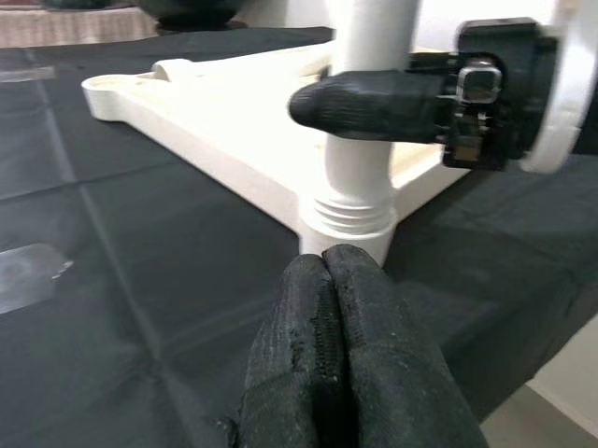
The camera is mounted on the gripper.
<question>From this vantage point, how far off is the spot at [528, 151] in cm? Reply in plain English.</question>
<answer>The spot at [528, 151] lies at roughly 14.3 centimetres from the camera.</answer>
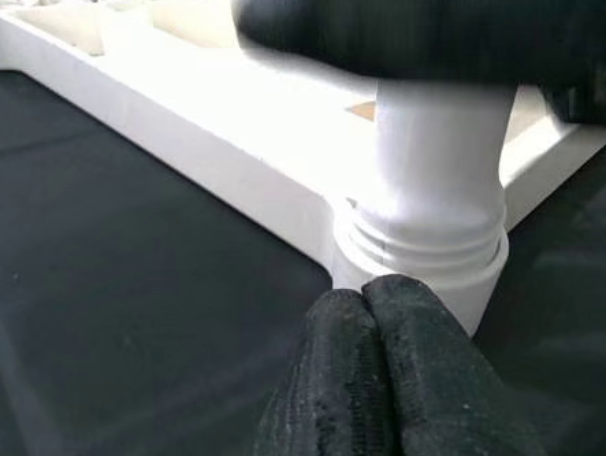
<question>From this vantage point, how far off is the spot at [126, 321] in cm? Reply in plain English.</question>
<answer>The spot at [126, 321] lies at roughly 21.0 centimetres from the camera.</answer>
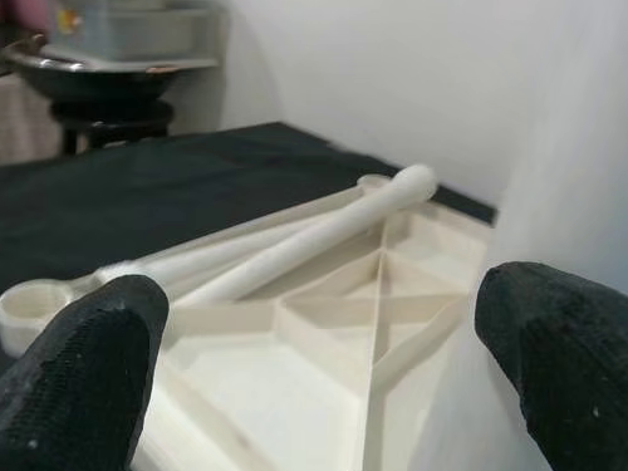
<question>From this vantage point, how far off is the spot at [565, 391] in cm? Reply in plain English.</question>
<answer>The spot at [565, 391] lies at roughly 7.4 centimetres from the camera.</answer>
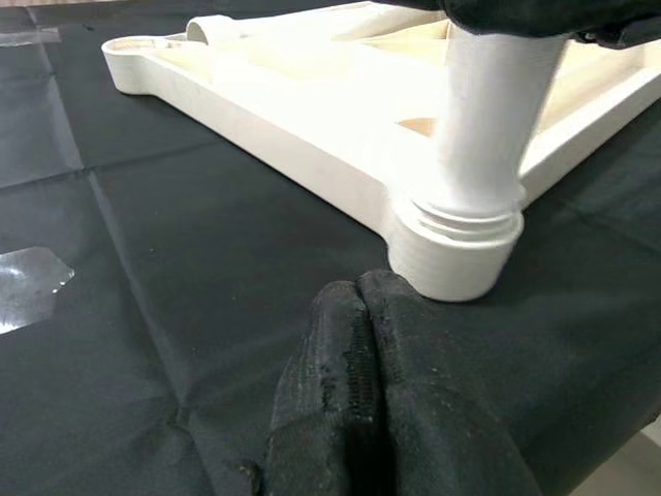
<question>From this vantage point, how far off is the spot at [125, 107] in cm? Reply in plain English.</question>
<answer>The spot at [125, 107] lies at roughly 38.0 centimetres from the camera.</answer>
